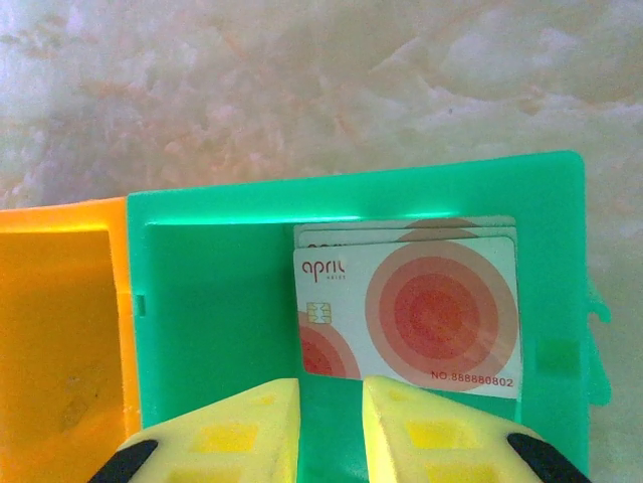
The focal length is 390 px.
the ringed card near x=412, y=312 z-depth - 14 cm
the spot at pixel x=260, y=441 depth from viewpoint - 6 cm
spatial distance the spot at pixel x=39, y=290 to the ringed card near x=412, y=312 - 18 cm
